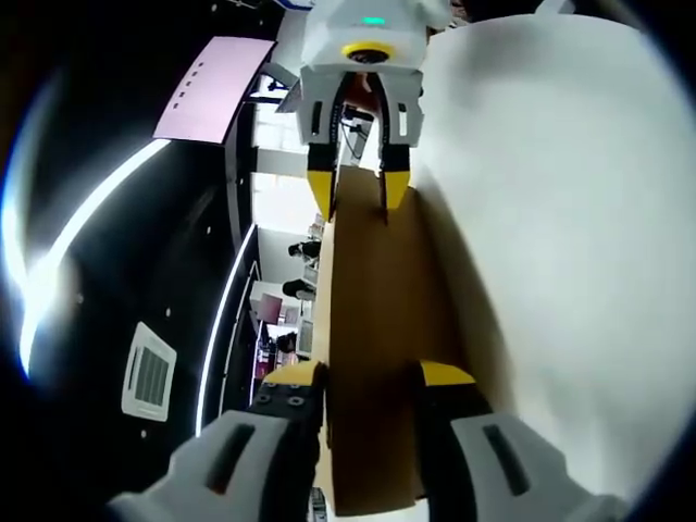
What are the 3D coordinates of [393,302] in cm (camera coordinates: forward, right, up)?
(15.0, 1.9, -2.6)

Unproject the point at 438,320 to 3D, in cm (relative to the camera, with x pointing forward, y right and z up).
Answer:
(15.4, 5.3, -4.0)

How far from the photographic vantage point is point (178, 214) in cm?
241.1

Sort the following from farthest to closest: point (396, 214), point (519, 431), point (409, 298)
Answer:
point (396, 214) > point (409, 298) > point (519, 431)

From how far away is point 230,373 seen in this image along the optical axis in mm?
4235

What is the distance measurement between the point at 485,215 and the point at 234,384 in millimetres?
6071

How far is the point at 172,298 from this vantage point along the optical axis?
235.3 cm

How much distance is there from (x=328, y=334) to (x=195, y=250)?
3923 millimetres

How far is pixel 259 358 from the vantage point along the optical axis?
3.06 meters

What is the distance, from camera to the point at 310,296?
3.02 metres

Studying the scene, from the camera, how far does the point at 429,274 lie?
0.18 metres

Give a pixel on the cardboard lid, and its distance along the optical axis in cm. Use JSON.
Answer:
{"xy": [375, 326], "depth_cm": 13.5}

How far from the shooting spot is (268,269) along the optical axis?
6060mm

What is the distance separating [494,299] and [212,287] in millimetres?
4537

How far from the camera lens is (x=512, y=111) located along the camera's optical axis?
10.9 cm

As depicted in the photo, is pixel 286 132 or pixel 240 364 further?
pixel 240 364

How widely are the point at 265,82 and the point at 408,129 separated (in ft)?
16.84

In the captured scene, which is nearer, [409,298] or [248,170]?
[409,298]
